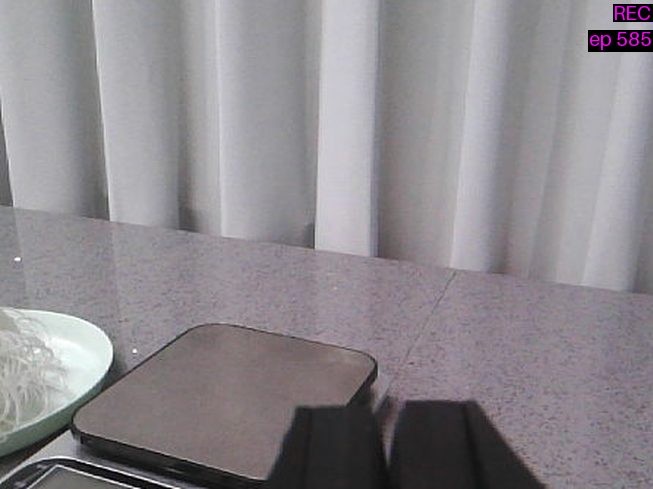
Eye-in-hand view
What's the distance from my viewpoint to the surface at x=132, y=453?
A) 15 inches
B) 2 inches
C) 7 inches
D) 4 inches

A

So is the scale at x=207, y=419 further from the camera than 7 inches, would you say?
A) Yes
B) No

A

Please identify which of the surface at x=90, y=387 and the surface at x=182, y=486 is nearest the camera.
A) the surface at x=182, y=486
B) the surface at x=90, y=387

A

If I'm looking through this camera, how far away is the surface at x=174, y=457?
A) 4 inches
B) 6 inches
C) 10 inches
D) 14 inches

D

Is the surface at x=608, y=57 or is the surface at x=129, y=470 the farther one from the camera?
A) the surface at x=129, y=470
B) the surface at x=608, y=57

B

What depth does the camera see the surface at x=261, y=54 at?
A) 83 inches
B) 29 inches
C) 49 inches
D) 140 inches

B

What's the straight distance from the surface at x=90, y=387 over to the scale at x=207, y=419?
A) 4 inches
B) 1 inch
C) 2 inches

A

